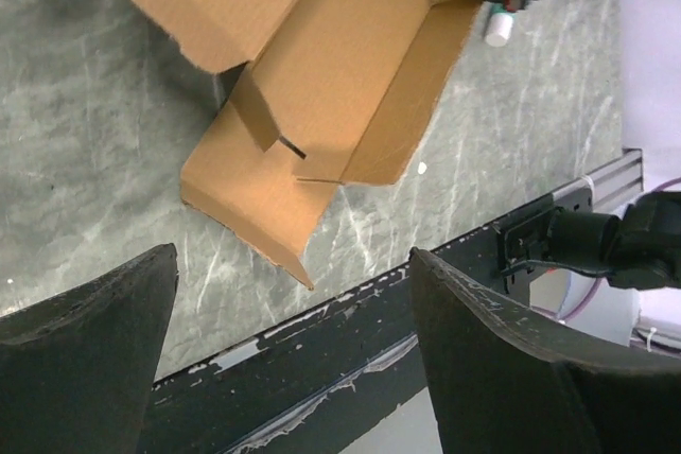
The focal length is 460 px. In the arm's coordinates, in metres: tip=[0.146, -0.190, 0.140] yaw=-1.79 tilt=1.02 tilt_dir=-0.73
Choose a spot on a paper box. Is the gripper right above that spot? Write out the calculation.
Paper box: pixel (347, 30)
Going straight down, the gripper lands at: (151, 223)
Gap right in the picture ≈ 0.128 m
Gap up in the picture ≈ 0.127 m
Picture right, in the arm's axes = (cos(yaw), sin(yaw)) = (cos(-1.79), sin(-1.79)) = (-0.217, -0.976)
Picture up, in the arm's axes = (-sin(yaw), cos(yaw)) = (0.976, -0.217)
Move = gap right × picture right + gap up × picture up = 0.128 × (-0.217, -0.976) + 0.127 × (0.976, -0.217) = (0.096, -0.152) m
Goal = tip + move = (0.146, -0.190) + (0.096, -0.152) = (0.242, -0.342) m
Length of the move = √(0.096² + (-0.152)²) = 0.180 m
Lined up (within 0.02 m)? 0.180 ≥ 0.02, so no
